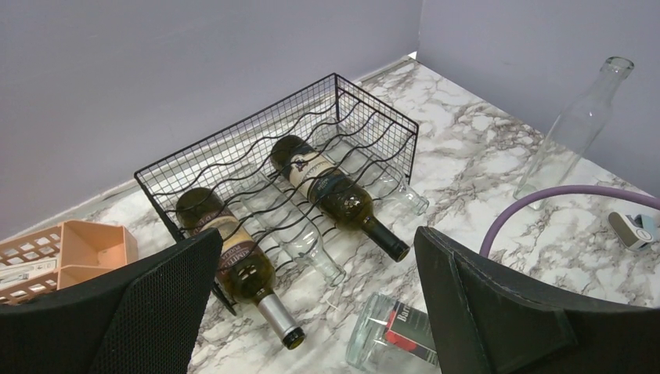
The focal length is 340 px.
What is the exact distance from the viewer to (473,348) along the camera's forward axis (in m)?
0.089

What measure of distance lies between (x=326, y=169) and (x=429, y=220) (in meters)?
0.196

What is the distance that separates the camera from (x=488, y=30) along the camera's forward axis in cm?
74.9

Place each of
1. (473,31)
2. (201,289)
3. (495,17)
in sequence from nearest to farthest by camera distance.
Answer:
1. (201,289)
2. (495,17)
3. (473,31)

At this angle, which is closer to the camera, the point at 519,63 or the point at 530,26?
the point at 530,26

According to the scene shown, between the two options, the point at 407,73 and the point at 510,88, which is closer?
the point at 510,88

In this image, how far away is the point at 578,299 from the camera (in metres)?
0.069

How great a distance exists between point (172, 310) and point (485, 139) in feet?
2.350

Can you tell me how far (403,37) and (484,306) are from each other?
91.7cm

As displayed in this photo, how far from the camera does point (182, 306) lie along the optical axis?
4.33 inches

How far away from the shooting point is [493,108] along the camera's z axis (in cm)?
76.4

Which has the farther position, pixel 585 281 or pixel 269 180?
pixel 269 180

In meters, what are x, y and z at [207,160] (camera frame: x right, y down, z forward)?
(-0.245, -0.053, 0.680)

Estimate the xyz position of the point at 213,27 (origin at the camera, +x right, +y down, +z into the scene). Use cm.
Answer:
(-20.0, -27.3, 58.5)

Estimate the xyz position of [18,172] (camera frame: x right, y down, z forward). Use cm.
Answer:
(-49.7, -2.4, 54.2)

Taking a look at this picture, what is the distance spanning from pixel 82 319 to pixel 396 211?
0.550 meters

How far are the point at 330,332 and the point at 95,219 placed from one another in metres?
0.462

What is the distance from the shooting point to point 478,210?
584 mm

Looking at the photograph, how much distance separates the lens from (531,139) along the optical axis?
2.278ft

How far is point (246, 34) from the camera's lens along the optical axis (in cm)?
62.7

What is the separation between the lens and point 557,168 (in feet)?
1.661

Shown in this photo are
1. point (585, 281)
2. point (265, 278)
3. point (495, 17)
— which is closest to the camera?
point (265, 278)
